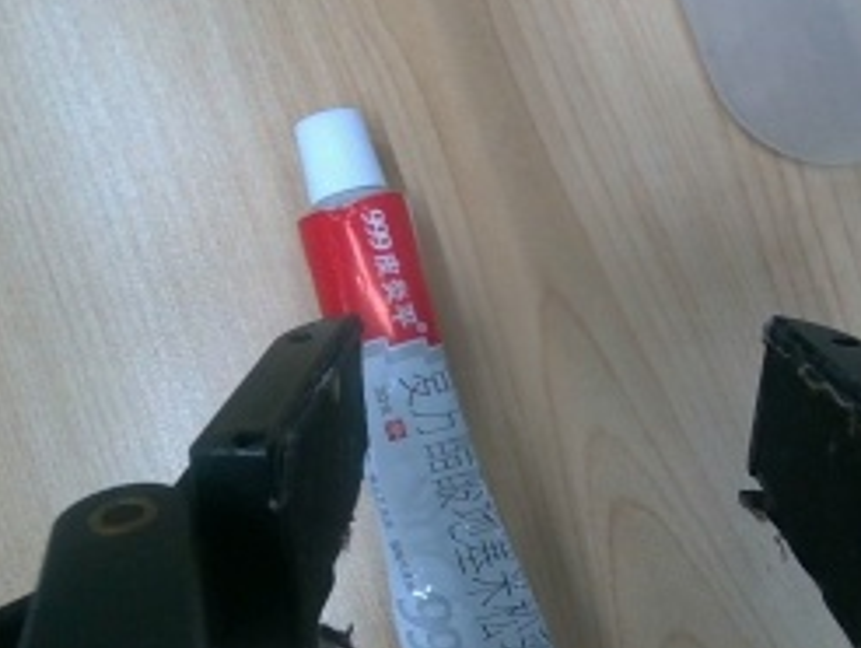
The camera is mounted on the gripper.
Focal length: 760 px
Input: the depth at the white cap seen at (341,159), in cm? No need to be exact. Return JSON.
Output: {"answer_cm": 14}
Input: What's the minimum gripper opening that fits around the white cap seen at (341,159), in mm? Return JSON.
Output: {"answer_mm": 12}
